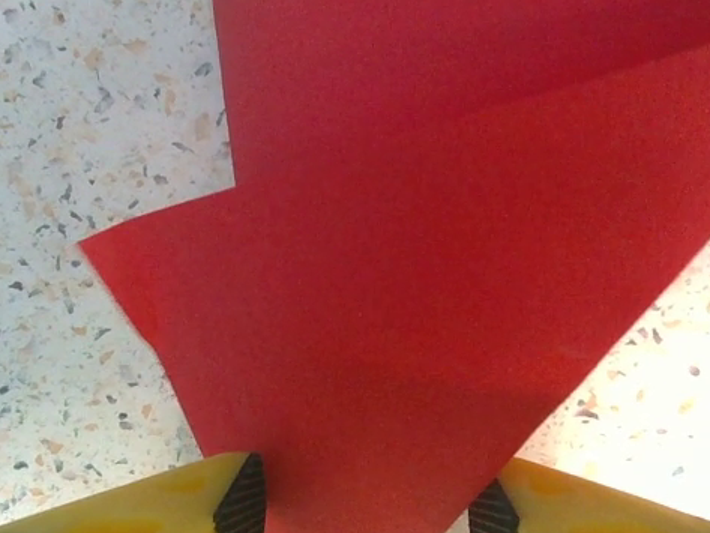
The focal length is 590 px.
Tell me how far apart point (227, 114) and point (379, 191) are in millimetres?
34

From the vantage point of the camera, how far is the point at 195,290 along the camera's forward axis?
0.12 m

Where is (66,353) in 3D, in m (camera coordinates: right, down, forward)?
(-0.058, 0.018, 0.118)

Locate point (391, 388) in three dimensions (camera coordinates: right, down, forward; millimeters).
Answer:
(7, 22, 106)

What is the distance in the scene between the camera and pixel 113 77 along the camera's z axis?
116mm

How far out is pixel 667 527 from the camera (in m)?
0.07

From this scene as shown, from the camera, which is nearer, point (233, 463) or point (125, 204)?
point (233, 463)

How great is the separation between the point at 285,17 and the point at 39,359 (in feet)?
0.28

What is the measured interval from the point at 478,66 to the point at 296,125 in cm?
3.6

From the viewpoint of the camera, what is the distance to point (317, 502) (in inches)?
4.36

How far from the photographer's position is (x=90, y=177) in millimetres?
117

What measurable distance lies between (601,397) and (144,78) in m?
0.11

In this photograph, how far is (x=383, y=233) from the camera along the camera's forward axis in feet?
0.35

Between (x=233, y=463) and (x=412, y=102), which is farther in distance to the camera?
(x=412, y=102)

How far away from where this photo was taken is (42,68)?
118 mm

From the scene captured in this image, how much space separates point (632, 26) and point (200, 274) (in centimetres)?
9.3

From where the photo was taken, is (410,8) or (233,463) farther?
(410,8)

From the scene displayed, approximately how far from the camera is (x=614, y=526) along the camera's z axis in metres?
0.07

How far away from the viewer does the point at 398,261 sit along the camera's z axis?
10.6cm

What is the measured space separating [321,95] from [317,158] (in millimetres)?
12

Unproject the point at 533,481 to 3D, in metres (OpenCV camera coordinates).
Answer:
(0.024, 0.029, 0.078)
